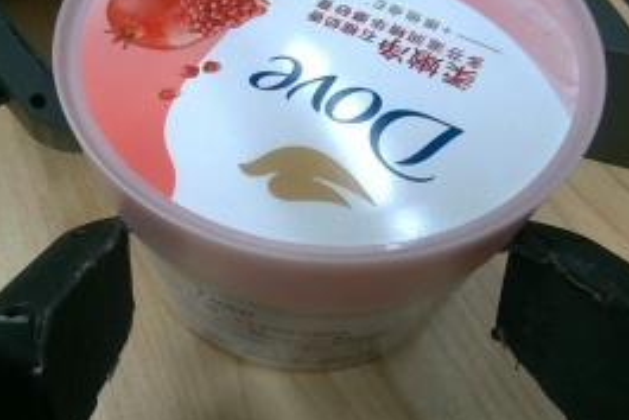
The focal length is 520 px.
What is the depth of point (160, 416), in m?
0.126
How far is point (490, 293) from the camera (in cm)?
14.3
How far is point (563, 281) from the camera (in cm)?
7.6
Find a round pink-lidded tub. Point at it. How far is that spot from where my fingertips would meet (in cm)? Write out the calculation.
Where the fingertips would meet: at (305, 255), depth ≈ 11.2 cm
Round pink-lidded tub: at (333, 96), depth ≈ 7.4 cm
Ahead = object depth - fingertip depth = 7.4 - 11.2 = -3.8 cm
Right of the fingertips ≈ 0.1 cm
Down from the fingertips ≈ -2.5 cm
Total distance = sqrt(ahead^2 + right^2 + down^2) = sqrt((-3.8)^2 + 0.1^2 + (-2.5)^2) = 4.5 cm
